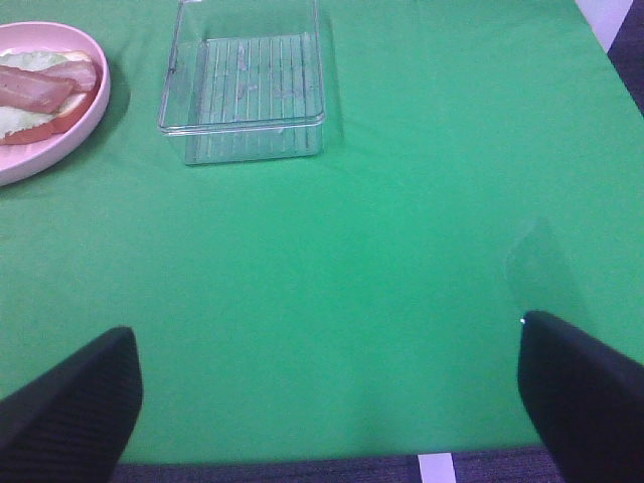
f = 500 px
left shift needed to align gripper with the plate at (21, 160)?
Yes
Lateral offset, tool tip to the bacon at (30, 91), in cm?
left 25.2
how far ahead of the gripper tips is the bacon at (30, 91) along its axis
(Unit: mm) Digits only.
368
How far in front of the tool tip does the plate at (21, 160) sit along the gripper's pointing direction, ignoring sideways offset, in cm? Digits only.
29.9
